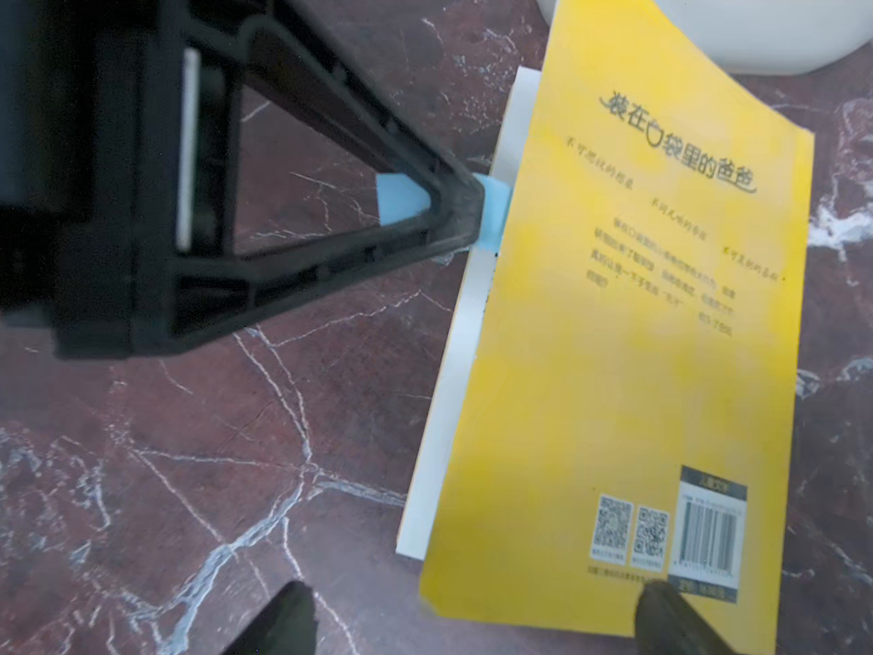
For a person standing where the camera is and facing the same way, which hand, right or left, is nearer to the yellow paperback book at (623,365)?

right

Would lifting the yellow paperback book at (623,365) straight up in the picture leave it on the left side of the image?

no

